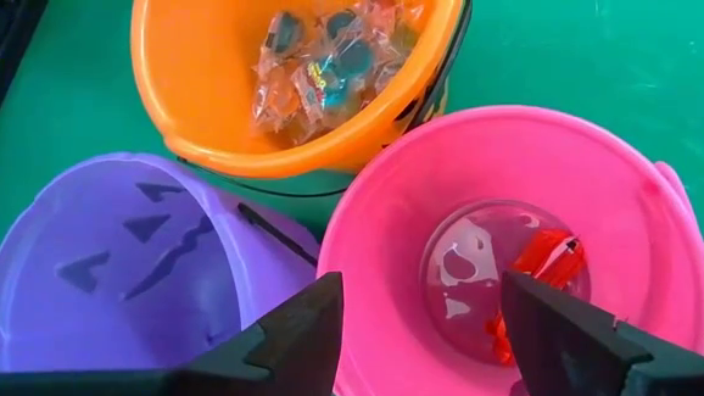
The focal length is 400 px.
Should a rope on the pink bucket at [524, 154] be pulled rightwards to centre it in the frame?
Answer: no
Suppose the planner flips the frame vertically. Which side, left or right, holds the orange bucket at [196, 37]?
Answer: left
